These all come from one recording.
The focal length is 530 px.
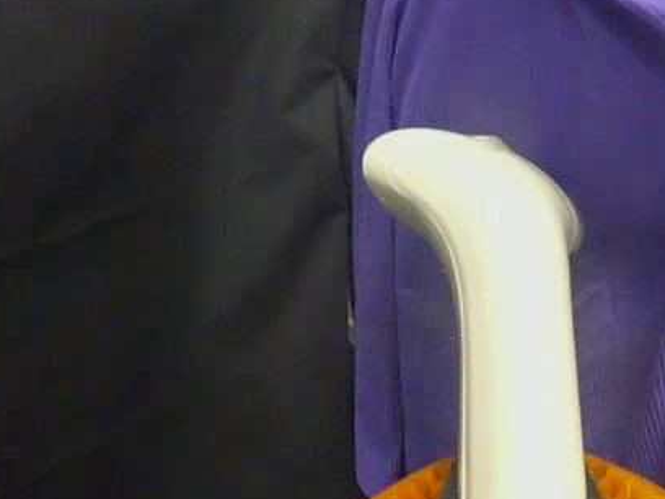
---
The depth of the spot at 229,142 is 31.4 inches.
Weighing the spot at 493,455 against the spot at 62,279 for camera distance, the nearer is the spot at 493,455.
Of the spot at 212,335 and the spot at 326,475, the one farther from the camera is the spot at 326,475.
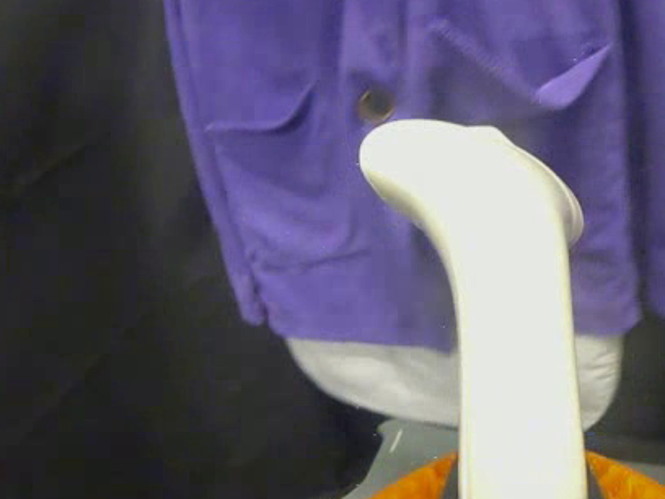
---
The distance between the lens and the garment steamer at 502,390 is 4.4 inches.
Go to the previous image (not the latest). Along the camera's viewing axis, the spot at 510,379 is 4.5 inches out.
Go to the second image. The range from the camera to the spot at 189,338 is 40.5 inches.
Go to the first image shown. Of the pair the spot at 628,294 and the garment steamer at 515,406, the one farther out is the spot at 628,294.
